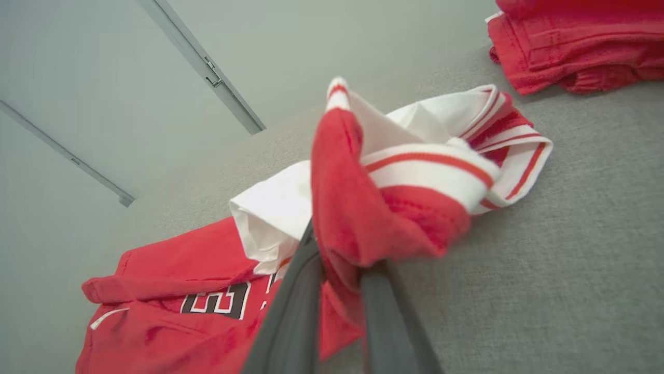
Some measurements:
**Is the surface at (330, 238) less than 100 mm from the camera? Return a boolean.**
True

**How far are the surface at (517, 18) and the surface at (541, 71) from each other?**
They're about 65 mm apart.

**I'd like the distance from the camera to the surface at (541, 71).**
171 mm, roughly.

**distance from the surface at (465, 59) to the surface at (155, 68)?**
809 mm

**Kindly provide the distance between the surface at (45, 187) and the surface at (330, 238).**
~1467 mm

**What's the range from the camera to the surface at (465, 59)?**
Approximately 258 mm.

